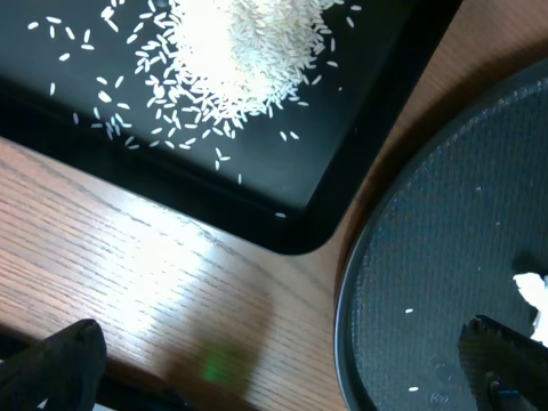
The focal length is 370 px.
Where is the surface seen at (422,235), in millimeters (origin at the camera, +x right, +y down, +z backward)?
(100, 20, -245)

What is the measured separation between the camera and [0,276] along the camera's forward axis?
245mm

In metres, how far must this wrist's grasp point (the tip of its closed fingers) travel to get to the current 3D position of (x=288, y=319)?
0.175

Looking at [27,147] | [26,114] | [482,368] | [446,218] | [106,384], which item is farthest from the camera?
[106,384]

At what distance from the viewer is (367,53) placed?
0.693 feet

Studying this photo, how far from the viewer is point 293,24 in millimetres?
204

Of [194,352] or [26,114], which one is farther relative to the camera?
[194,352]

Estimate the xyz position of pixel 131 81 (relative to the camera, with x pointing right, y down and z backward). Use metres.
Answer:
(-0.080, -0.070, -0.210)

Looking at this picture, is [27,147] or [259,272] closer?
[27,147]

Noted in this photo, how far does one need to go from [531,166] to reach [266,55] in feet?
0.603

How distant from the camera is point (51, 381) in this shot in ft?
0.251

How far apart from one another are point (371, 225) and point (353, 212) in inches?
0.56

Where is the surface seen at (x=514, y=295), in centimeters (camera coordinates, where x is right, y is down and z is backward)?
(17.5, 6.5, -26.3)

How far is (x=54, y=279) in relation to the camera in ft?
0.809

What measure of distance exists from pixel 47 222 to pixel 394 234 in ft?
0.731

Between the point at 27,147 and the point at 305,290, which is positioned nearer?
the point at 27,147

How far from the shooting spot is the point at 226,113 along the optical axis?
218mm

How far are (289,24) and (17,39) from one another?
147mm

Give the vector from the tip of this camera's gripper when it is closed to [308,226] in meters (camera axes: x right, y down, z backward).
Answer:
(0.020, -0.021, -0.130)

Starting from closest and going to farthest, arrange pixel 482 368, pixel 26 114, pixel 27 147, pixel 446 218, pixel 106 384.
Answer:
pixel 482 368 → pixel 27 147 → pixel 26 114 → pixel 446 218 → pixel 106 384

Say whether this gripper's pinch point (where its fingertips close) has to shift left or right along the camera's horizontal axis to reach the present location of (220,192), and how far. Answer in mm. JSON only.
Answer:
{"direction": "left", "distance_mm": 34}

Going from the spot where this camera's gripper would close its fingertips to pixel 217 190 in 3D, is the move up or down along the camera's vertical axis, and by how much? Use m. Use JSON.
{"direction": "up", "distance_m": 0.043}

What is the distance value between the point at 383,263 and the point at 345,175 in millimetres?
73

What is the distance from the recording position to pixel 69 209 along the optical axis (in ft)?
0.766

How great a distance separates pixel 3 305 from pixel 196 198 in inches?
6.19

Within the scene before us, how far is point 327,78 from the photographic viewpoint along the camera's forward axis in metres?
0.214

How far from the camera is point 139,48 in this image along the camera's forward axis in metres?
0.205
